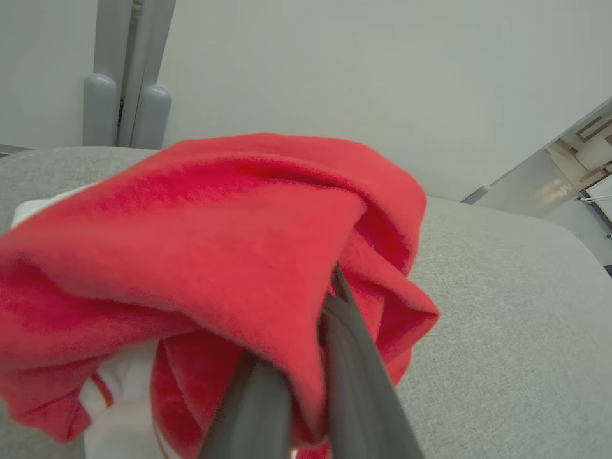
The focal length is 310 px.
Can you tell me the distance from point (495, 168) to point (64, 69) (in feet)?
3.176

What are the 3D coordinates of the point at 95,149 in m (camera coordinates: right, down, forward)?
(-0.154, -0.059, 0.222)

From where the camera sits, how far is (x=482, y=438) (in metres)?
0.215

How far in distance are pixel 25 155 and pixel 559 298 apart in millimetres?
574

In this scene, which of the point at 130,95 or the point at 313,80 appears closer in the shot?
the point at 130,95

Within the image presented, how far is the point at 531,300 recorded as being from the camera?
1.190 feet

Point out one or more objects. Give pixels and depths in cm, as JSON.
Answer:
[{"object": "seat", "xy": [528, 305], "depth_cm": 35.4}]

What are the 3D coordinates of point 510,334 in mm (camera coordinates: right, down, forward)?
(197, 101, 302)

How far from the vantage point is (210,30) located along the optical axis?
400mm

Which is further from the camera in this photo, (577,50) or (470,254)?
(577,50)

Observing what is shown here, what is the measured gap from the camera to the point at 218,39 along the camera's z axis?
0.412 m

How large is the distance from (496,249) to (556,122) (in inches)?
23.55

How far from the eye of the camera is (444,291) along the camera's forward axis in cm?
28.9

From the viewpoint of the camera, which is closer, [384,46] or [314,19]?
[314,19]

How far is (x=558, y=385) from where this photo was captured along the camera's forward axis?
11.63 inches

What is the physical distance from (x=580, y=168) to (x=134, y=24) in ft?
13.662

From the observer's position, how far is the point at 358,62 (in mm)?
495

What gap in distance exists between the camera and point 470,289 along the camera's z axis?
314 millimetres
